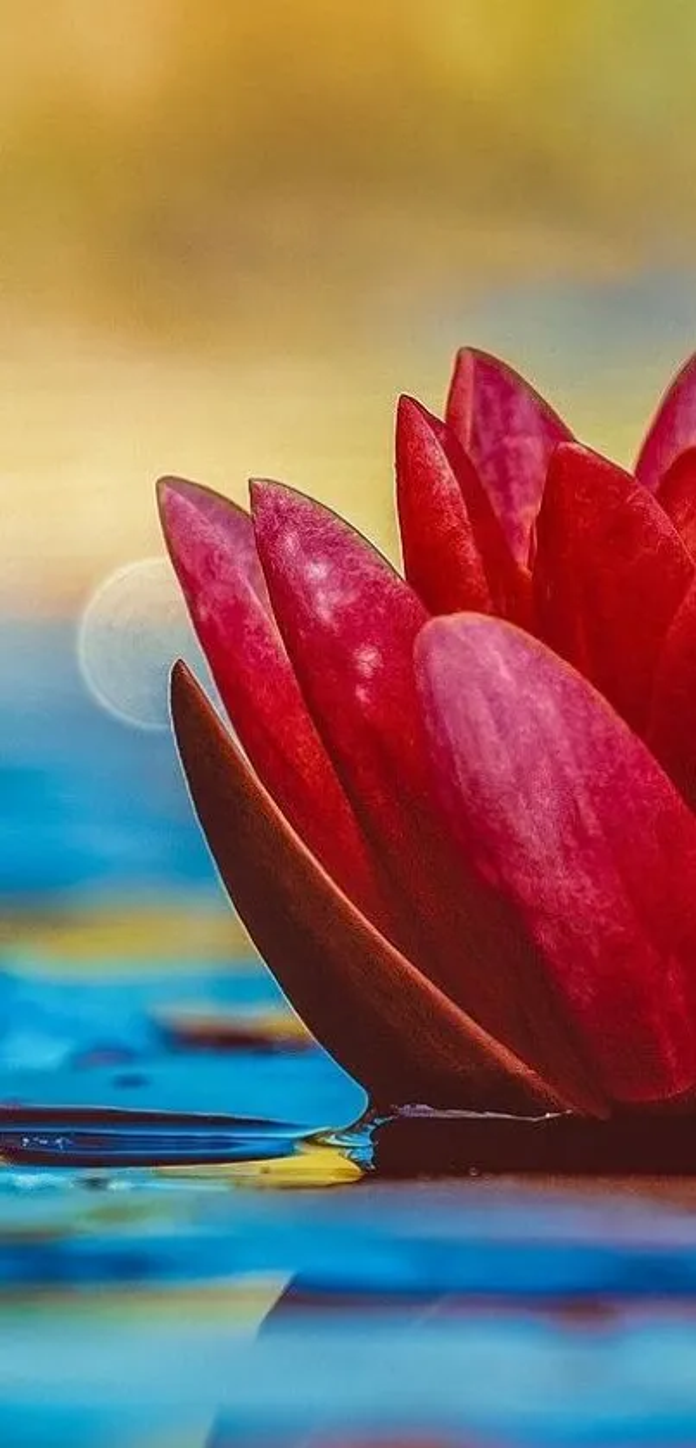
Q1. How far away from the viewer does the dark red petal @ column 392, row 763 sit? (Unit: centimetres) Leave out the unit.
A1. 18.3

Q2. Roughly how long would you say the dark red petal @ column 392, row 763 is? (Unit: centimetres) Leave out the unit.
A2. 5.0

